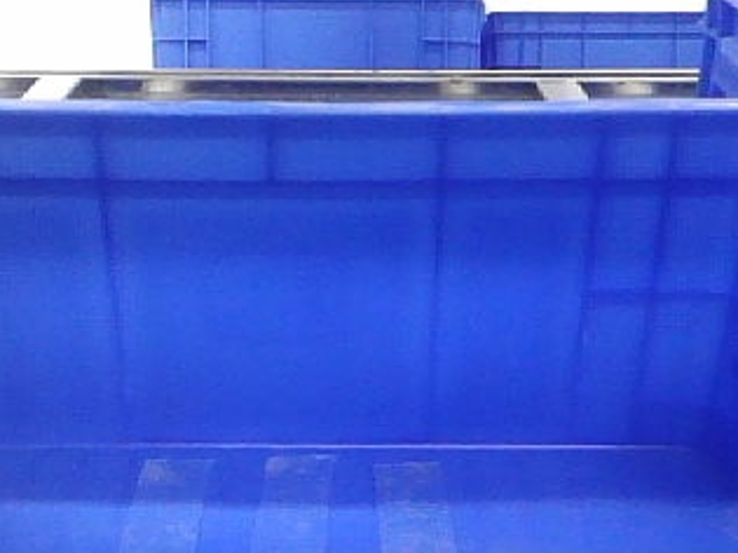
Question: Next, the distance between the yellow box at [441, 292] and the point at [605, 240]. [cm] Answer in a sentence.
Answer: There isn't a yellow box in this view.

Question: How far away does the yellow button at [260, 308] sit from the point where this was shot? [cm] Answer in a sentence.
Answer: This image doesn't seem to have a yellow button in it.

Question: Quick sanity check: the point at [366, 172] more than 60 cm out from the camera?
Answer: No.

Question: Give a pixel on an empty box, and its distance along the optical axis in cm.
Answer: [289, 291], 46.2 cm

